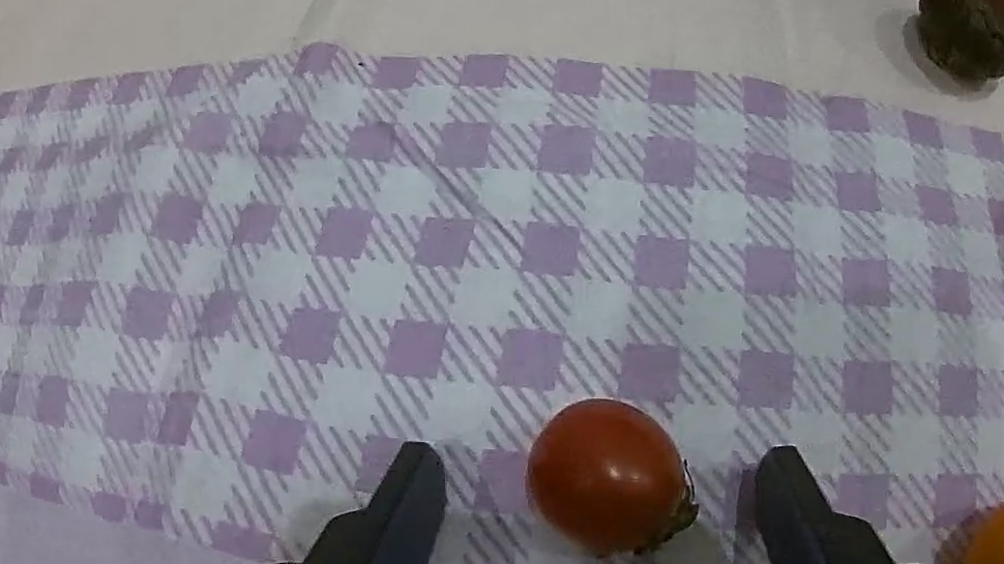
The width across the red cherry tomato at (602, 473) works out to 2.8 centimetres.
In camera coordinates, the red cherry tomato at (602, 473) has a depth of 10.3 centimetres.
